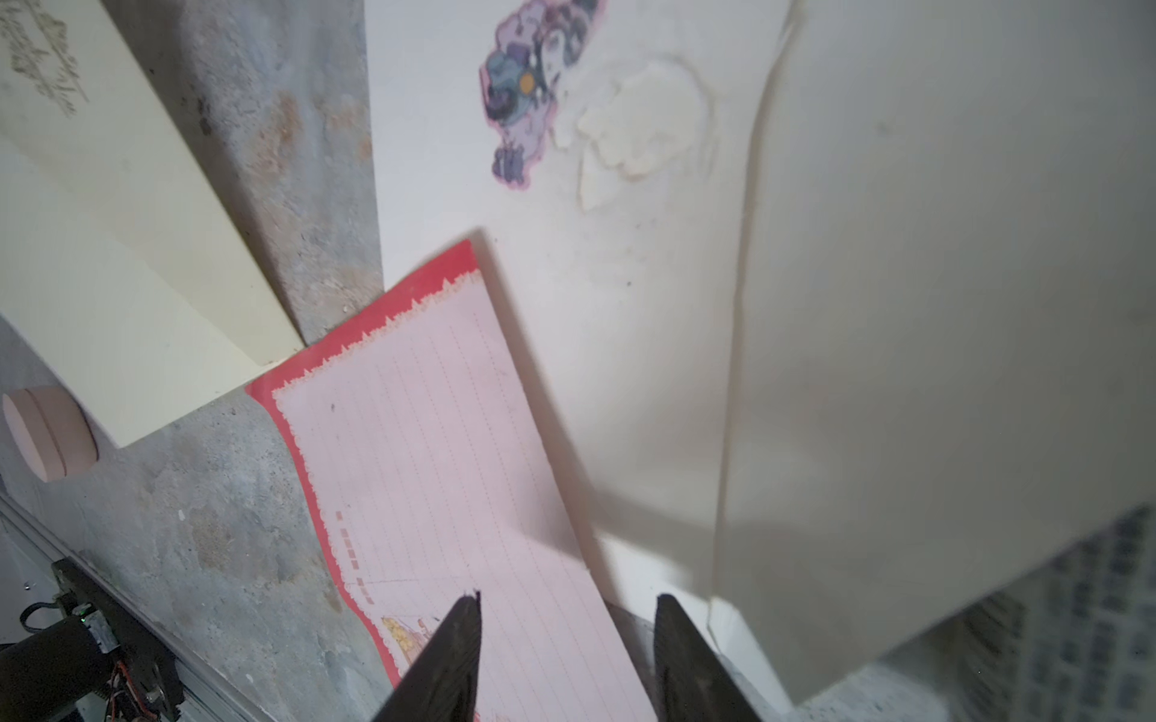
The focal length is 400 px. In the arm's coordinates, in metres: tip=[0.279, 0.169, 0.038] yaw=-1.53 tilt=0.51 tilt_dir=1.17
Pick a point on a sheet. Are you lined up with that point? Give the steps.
Sheet: pixel (399, 410)
Going straight down, the gripper lands at: (593, 555)
Offset right in the image ≈ -0.069 m
Offset up in the image ≈ 0.032 m
Image right, in the arm's axes = (cos(yaw), sin(yaw)) = (cos(-1.53), sin(-1.53)) = (0.041, -0.999)
Image up, in the arm's axes = (-sin(yaw), cos(yaw)) = (0.999, 0.041)
Move = offset right × image right + offset up × image up = -0.069 × (0.041, -0.999) + 0.032 × (0.999, 0.041) = (0.029, 0.070) m
New position = tip + move = (0.279, 0.169) + (0.029, 0.070) = (0.308, 0.239) m
Distance to move = √(0.029² + 0.070²) = 0.076 m
Lined up (within 0.02 m)? 0.076 ≥ 0.02, so no
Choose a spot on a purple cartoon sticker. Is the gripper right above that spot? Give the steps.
Purple cartoon sticker: pixel (543, 36)
Going straight down, the gripper lands at: (593, 555)
Offset right in the image ≈ -0.011 m
Offset up in the image ≈ 0.120 m
Image right, in the arm's axes = (cos(yaw), sin(yaw)) = (cos(-1.53), sin(-1.53)) = (0.041, -0.999)
Image up, in the arm's axes = (-sin(yaw), cos(yaw)) = (0.999, 0.041)
Move = offset right × image right + offset up × image up = -0.011 × (0.041, -0.999) + 0.120 × (0.999, 0.041) = (0.119, 0.016) m
New position = tip + move = (0.279, 0.169) + (0.119, 0.016) = (0.398, 0.185) m
Distance to move = √(0.119² + 0.016²) = 0.120 m
Lined up (within 0.02 m)? 0.120 ≥ 0.02, so no
